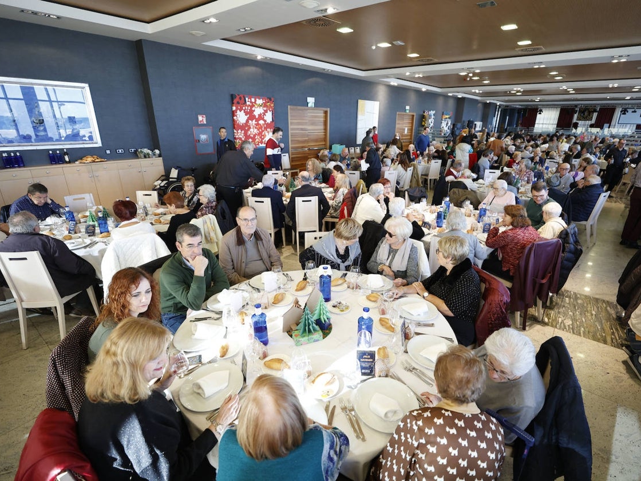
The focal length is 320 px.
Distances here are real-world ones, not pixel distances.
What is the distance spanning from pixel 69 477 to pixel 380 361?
129 cm

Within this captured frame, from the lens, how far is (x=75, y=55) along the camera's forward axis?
556 centimetres

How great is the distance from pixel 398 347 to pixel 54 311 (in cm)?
377

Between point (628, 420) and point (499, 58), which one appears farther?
point (499, 58)

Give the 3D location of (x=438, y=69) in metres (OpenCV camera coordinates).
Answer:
(3.46, -5.04, 9.33)

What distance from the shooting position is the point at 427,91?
15890 millimetres

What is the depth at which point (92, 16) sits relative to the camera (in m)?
4.95

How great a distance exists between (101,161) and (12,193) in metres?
1.42

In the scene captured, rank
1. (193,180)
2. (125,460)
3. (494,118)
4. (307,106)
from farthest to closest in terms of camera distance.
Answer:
(494,118)
(307,106)
(193,180)
(125,460)

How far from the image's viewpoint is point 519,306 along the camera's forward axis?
320cm

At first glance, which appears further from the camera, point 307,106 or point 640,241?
point 307,106

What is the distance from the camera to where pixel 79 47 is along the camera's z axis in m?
5.58

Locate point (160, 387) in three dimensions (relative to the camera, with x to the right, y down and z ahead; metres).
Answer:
(-0.76, 0.70, 1.48)

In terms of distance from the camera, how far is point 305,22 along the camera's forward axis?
17.4 feet

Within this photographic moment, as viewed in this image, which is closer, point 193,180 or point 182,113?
point 193,180

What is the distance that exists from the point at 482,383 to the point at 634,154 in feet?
55.7

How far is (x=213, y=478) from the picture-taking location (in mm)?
1515

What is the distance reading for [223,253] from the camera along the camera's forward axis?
302 cm

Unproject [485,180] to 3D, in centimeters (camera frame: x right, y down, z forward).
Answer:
(370, -134, 713)

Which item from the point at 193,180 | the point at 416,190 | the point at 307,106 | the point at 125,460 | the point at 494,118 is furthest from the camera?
the point at 494,118

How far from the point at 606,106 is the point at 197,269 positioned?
32.1 m

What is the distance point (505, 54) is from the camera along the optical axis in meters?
7.71

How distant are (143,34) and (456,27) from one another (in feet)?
18.3
